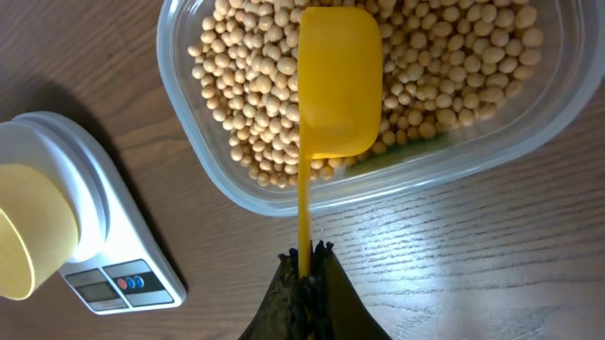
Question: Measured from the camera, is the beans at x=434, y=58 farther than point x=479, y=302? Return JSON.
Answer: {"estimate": false}

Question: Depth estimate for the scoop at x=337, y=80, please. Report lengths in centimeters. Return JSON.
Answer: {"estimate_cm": 11.1}

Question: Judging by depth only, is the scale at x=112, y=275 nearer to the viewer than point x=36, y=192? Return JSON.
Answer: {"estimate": false}

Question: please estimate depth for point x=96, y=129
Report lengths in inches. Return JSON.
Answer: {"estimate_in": 10.9}

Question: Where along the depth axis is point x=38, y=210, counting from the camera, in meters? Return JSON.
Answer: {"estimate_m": 0.236}

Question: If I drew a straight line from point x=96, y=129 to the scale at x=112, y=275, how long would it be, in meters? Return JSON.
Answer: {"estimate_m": 0.147}

